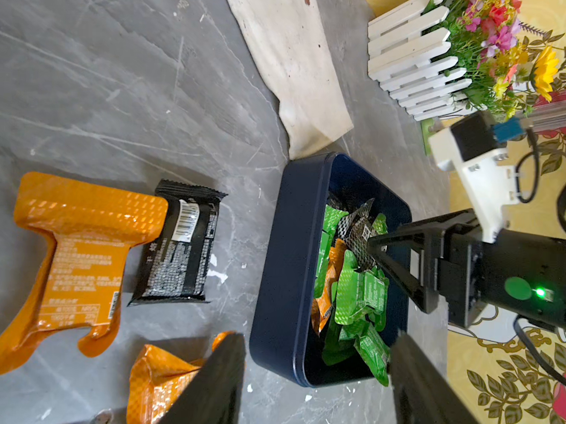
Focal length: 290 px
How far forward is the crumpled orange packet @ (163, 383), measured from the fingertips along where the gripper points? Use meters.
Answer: 0.043 meters.
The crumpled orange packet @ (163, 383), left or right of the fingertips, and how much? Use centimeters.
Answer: Roughly 9.2 centimeters left for the crumpled orange packet @ (163, 383).
